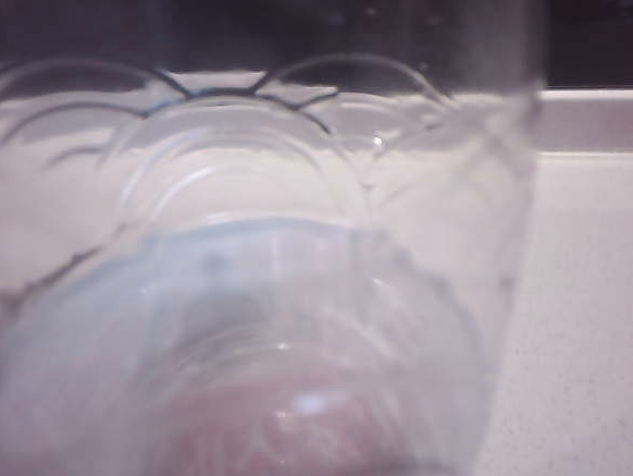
<question>How far apart, point to point, are point (x=562, y=172) and point (x=615, y=101), in centimeters?</question>
<answer>Around 8.0 centimetres.</answer>
<question>In the actual world, point (x=561, y=214) is how far from point (x=625, y=187), in centimeters?</question>
<answer>They're about 7.9 centimetres apart.</answer>
<question>Using depth, how far is point (x=348, y=319) from point (x=609, y=229), in centimeters?</question>
<answer>Close to 19.5 centimetres.</answer>
<question>Depth to point (x=525, y=391), please. (in centimeters)</question>
<answer>About 21.7 centimetres.</answer>
<question>How far away from the viewer does point (x=615, y=101) sit, in centimeters?</question>
<answer>Point (x=615, y=101) sits about 42.9 centimetres away.</answer>
